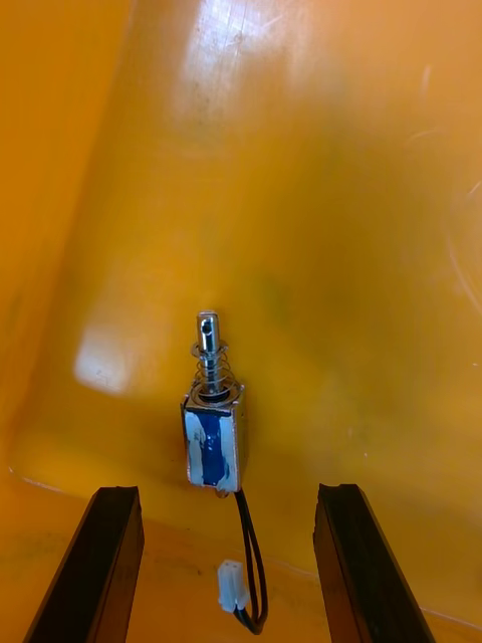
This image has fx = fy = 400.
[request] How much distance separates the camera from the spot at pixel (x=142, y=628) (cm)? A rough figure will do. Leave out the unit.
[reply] 12
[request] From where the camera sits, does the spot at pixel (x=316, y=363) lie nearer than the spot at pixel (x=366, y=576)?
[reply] no
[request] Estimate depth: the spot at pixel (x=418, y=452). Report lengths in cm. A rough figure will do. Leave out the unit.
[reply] 12
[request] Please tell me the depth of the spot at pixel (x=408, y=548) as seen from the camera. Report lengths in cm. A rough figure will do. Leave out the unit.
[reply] 14
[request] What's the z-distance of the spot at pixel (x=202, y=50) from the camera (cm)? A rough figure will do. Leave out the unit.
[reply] 8
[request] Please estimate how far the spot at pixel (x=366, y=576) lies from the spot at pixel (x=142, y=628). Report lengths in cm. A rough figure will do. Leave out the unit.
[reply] 8
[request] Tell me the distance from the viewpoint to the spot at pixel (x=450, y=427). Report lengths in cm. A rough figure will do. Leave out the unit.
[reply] 12
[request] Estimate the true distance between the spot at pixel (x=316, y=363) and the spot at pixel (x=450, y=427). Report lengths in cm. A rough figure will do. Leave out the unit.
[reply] 5
